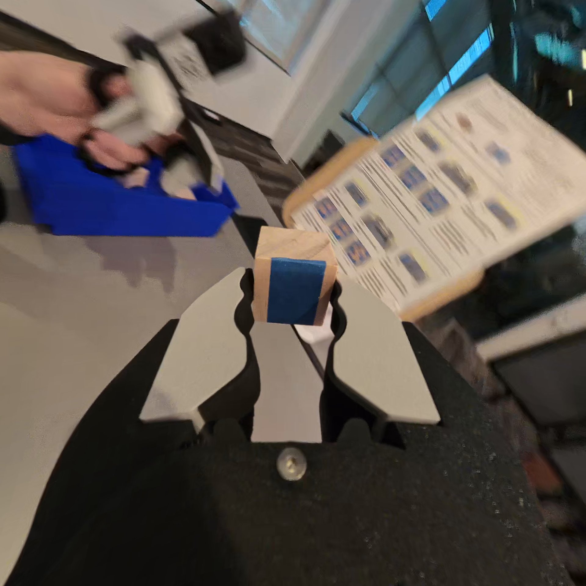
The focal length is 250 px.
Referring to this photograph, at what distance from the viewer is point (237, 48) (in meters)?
0.236

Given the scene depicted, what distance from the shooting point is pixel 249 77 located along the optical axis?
2.646 m

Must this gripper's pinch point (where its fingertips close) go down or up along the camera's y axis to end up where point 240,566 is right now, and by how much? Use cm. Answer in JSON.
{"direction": "down", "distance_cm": 5.1}

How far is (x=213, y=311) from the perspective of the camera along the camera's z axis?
9.4cm

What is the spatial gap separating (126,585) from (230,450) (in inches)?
0.83

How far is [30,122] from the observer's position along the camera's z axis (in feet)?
0.737

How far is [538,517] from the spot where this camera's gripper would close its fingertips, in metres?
0.119

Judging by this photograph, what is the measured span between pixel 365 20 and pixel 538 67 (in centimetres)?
305.8

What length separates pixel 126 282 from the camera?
383 mm

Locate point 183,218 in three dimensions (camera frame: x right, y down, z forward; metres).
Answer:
(-0.201, -0.136, 0.452)

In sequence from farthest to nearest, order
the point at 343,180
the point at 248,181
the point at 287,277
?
the point at 248,181, the point at 343,180, the point at 287,277

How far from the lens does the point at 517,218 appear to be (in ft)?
1.212

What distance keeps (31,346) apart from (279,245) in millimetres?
341

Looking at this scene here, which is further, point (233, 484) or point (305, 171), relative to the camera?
point (305, 171)

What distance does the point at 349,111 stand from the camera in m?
3.750

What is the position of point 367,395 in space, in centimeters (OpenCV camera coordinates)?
(2.0, 2.7, 6.6)

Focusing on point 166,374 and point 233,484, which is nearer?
point 233,484

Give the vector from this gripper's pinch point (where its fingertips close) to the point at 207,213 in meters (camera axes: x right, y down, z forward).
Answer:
(-0.163, -0.141, 0.327)

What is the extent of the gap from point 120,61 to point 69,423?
9.911 feet

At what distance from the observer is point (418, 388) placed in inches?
2.69

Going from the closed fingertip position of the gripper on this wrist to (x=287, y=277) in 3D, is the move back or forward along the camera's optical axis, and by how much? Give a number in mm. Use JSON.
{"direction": "back", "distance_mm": 27}

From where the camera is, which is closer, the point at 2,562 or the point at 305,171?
the point at 2,562

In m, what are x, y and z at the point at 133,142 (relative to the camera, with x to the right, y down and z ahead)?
(-0.151, -0.142, 0.234)

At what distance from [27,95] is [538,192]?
0.622 metres

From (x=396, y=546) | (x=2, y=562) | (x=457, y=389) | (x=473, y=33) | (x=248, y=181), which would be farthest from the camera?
(x=473, y=33)

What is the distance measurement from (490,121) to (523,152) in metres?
0.077

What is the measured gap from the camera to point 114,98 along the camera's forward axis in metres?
0.198
